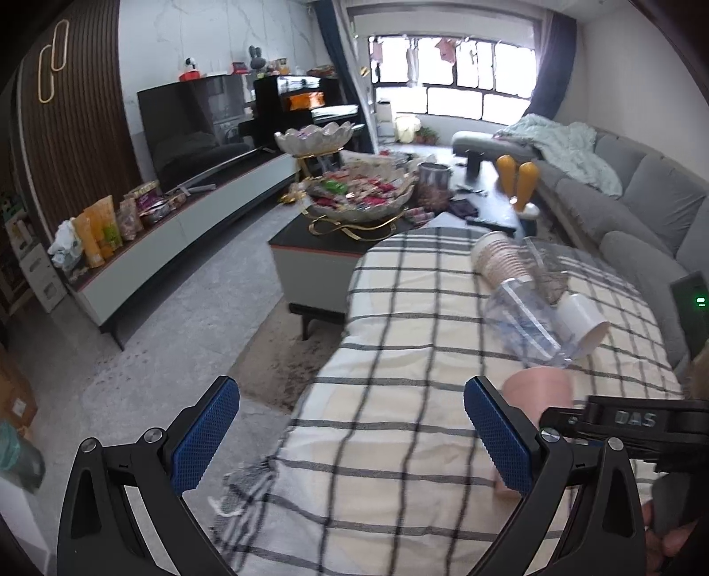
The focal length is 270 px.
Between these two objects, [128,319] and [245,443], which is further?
[128,319]

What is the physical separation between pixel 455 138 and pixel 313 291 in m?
2.277

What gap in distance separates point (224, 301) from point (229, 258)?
0.410 m

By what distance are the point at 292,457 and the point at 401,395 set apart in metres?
0.122

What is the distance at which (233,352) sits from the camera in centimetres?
95.3

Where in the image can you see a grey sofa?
[621, 208]

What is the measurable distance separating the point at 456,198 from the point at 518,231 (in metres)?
0.275

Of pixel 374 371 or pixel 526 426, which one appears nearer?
pixel 526 426

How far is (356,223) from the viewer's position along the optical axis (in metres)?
0.635

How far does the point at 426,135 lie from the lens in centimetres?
383.8

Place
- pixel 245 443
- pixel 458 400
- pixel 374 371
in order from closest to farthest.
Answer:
pixel 458 400
pixel 374 371
pixel 245 443

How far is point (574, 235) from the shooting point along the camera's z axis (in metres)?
1.078

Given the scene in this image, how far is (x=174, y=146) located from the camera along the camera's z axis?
1207mm

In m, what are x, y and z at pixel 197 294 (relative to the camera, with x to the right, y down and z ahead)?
(-0.787, -0.033, 1.240)

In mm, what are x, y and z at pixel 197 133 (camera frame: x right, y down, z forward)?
(-1020, -1111, 1339)

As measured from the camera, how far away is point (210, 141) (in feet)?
4.868

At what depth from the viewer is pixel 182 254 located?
1.267 metres

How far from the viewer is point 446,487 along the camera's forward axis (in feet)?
0.602

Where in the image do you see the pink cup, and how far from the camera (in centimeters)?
(539, 391), 17.7 centimeters
